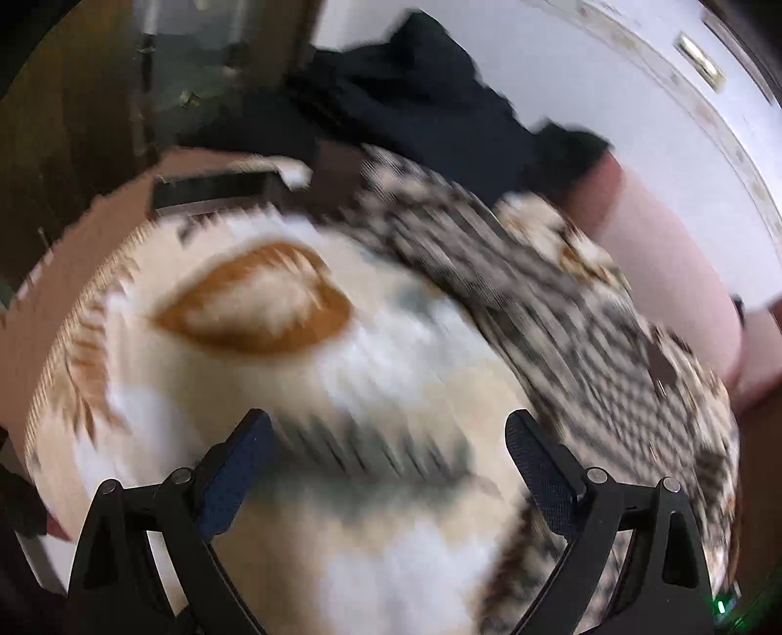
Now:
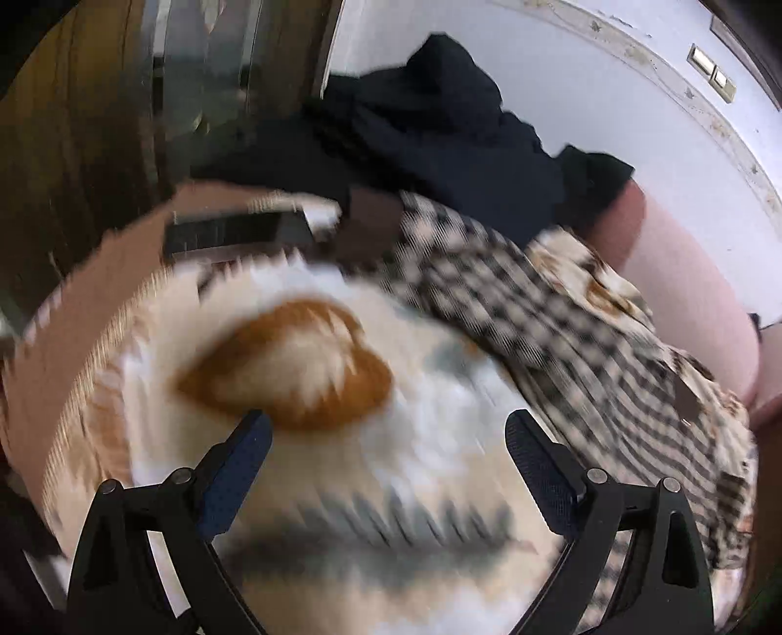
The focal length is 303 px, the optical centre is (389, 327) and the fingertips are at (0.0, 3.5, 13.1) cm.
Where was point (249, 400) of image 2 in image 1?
[220, 331]
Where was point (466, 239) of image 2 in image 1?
[428, 189]
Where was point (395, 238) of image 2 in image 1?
[358, 185]
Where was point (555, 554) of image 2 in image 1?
[520, 500]
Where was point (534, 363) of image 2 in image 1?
[494, 303]
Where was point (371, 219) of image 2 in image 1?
[336, 168]
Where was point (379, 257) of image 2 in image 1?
[345, 206]
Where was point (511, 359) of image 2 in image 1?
[471, 300]
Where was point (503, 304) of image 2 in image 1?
[464, 251]
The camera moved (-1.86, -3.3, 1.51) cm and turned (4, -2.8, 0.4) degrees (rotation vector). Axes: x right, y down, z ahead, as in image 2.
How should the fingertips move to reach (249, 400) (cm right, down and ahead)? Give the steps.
Same point in image 1: (220, 331)
Lens distortion: too large to triangulate
Estimated depth ≈ 17.9 cm
Right of the camera ≈ -9.2 cm
Down from the camera ≈ 4.8 cm
From the fingertips = (right, down, depth) - fingertips = (-9.2, 4.8, 17.9) - (0.0, 3.5, 13.1) = (-9.2, 1.3, 4.8) cm
Between the fingers? no
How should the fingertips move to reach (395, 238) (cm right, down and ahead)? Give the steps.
Same point in image 1: (358, 185)
Lens distortion: too large to triangulate
Estimated depth ≈ 22.2 cm
Right of the camera ≈ 0.5 cm
Down from the camera ≈ -6.7 cm
From the fingertips = (right, down, depth) - fingertips = (0.5, -6.7, 22.2) - (0.0, 3.5, 13.1) = (0.5, -10.2, 9.1) cm
Between the fingers? no
